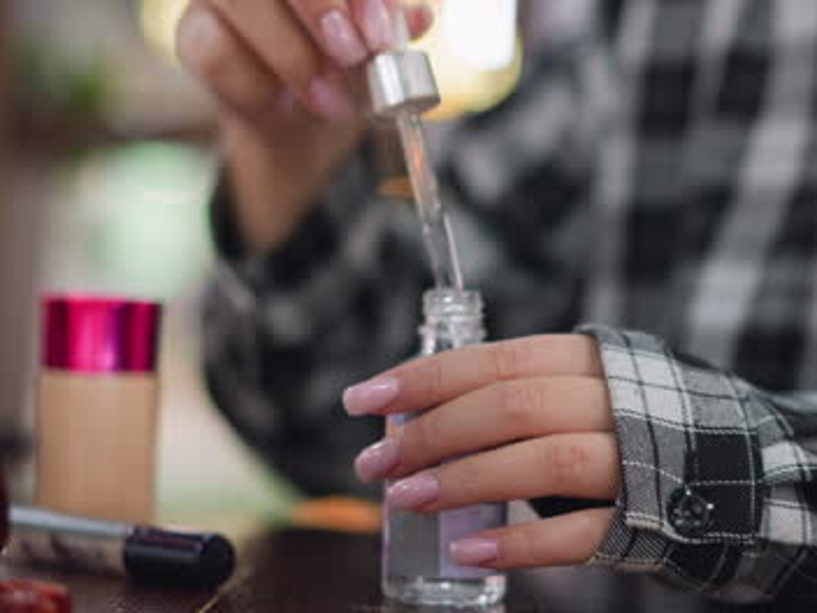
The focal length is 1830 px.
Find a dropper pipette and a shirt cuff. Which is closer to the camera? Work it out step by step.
Dropper pipette: at (407, 107), depth ~ 49.6 cm
Shirt cuff: at (676, 453), depth ~ 45.0 cm
Depths: 45.0 < 49.6
Closer: shirt cuff
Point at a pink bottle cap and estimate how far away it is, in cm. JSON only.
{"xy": [100, 333], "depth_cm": 55.6}
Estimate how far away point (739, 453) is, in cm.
45.8
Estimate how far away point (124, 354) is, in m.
0.560
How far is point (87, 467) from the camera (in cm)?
55.5
